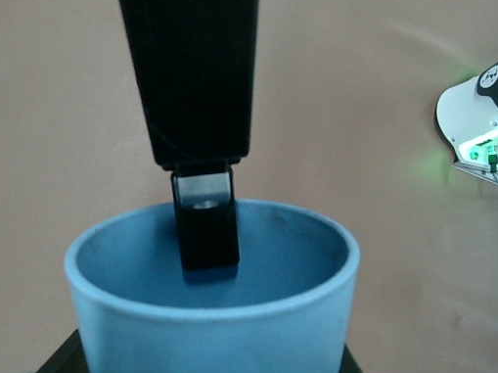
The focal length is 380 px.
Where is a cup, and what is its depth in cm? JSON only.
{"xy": [215, 354], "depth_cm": 8.5}
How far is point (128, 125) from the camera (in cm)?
59.4
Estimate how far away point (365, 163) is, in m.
0.659
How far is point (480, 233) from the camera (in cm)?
67.1
